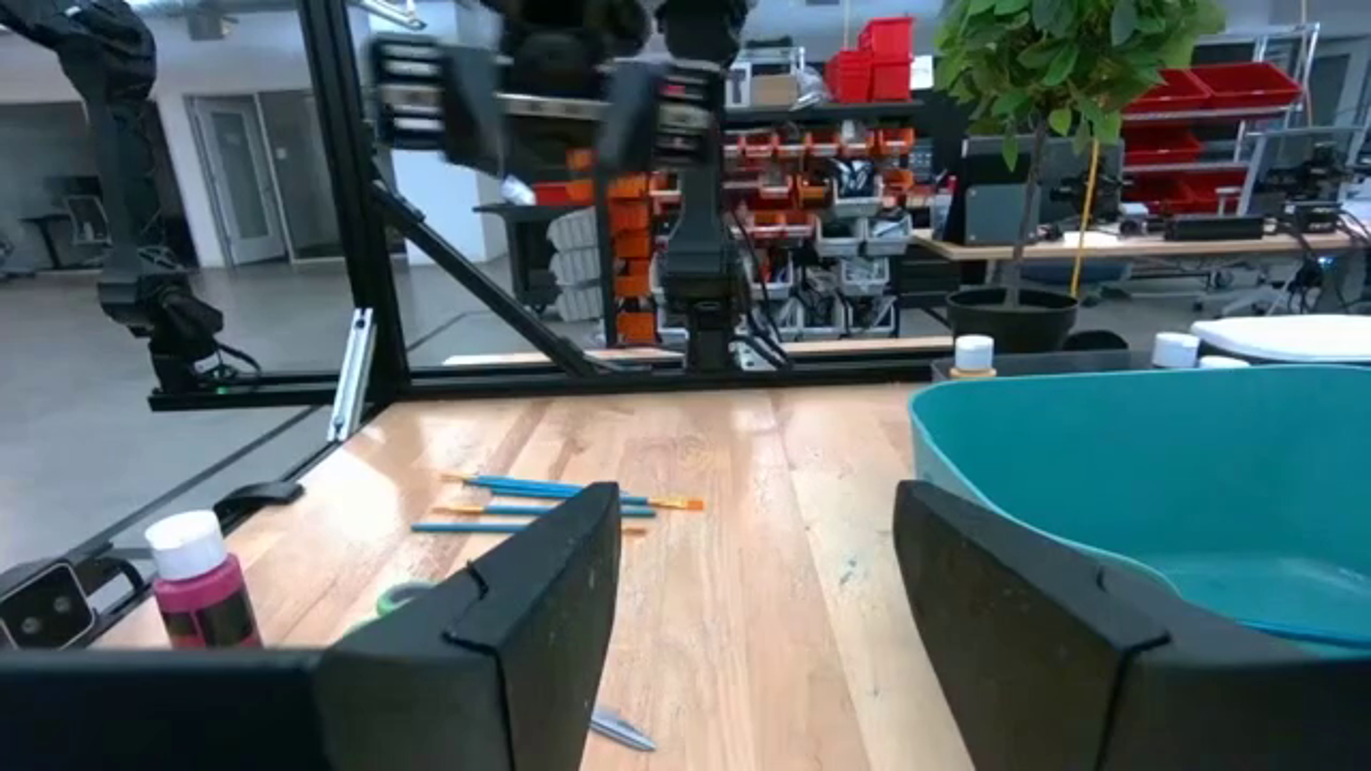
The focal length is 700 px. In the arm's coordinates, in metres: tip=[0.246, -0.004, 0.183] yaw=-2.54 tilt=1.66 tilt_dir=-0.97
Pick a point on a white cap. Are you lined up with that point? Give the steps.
White cap: pixel (183, 536)
Spot straight below the gripper: below the image
Gap right in the image ≈ -0.203 m
Gap up in the image ≈ 0.133 m
Image right, in the arm's axes = (cos(yaw), sin(yaw)) = (cos(-2.54), sin(-2.54)) = (-0.824, -0.566)
Image up, in the arm's axes = (-sin(yaw), cos(yaw)) = (0.566, -0.824)
Move = gap right × image right + gap up × image up = -0.203 × (-0.824, -0.566) + 0.133 × (0.566, -0.824) = (0.243, 0.005) m
New position = tip + move = (0.246, -0.004) + (0.243, 0.005) = (0.489, 0.001) m
Length of the move = √(0.243² + 0.005²) = 0.243 m
Lined up (within 0.02 m)? 0.243 ≥ 0.02, so no
